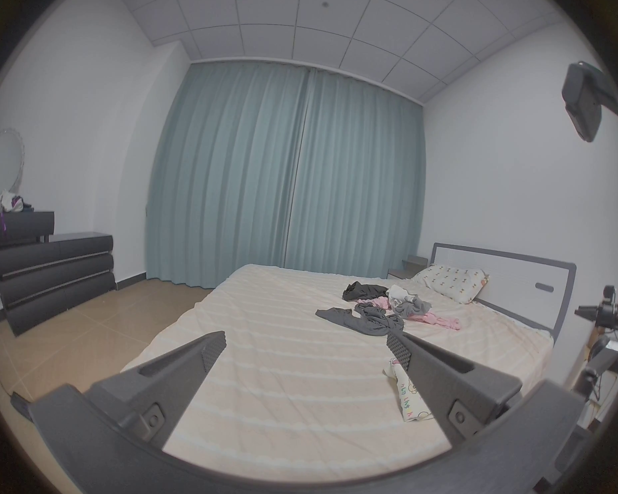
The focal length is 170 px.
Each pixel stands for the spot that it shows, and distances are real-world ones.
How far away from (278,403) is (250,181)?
5.839 feet

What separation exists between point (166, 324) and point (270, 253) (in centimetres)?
113.7

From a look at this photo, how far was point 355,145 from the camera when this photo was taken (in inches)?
69.40

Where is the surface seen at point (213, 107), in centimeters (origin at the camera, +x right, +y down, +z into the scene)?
(-106.7, -158.5, 145.9)

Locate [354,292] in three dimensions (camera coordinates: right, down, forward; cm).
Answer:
(25.7, 25.7, 93.6)

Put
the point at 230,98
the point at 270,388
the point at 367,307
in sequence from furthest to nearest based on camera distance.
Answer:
the point at 230,98 → the point at 367,307 → the point at 270,388

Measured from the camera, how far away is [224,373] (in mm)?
331

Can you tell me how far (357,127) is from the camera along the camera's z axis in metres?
1.745

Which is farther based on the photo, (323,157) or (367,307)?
(323,157)

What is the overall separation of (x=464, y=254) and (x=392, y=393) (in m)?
1.620

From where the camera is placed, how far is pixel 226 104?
1482 millimetres

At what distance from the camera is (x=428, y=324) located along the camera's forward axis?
701 mm

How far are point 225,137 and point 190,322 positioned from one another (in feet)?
6.057

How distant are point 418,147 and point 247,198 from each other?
2.258 m

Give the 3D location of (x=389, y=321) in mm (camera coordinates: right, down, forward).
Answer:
(326, 301, 627)

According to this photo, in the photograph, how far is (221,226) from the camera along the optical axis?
5.447ft

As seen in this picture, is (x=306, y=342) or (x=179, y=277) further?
(x=179, y=277)

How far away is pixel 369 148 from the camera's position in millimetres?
1790

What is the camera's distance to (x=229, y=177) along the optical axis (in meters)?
1.614

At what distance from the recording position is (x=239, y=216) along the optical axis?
168.7cm

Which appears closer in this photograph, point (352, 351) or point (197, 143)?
point (352, 351)

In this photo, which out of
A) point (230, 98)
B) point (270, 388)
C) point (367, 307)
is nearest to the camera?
point (270, 388)

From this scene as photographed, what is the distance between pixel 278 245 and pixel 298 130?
126.8 centimetres
